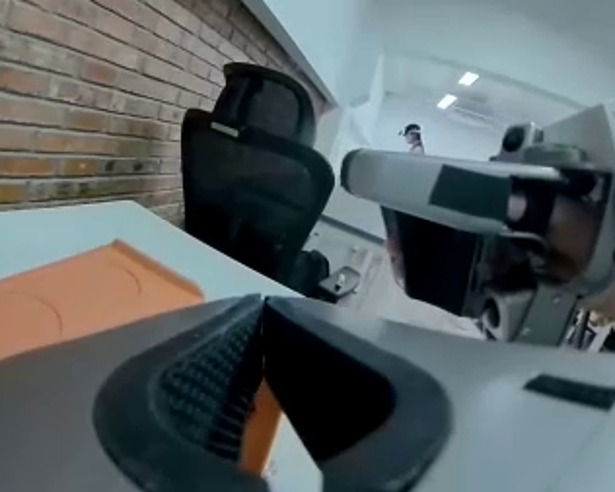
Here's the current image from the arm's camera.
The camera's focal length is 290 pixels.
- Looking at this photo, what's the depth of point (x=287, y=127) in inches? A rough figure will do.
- ~25 inches.
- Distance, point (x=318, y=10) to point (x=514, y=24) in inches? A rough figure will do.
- ~83 inches.
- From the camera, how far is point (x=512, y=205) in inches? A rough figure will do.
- ~5 inches.
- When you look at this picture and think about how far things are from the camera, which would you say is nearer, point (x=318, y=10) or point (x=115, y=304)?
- Point (x=115, y=304).
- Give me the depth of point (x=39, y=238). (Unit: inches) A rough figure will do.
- ~14 inches.
